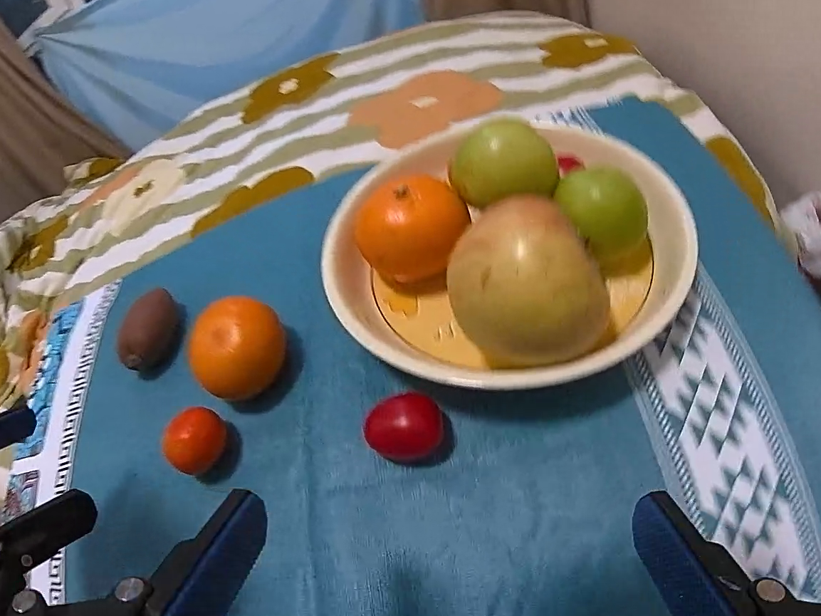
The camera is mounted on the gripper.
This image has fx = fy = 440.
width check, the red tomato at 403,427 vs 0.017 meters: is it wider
yes

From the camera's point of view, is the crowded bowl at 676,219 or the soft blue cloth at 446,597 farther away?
the crowded bowl

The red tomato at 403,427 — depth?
18.1 centimeters

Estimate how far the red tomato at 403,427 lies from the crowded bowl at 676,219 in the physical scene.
17.3 centimeters

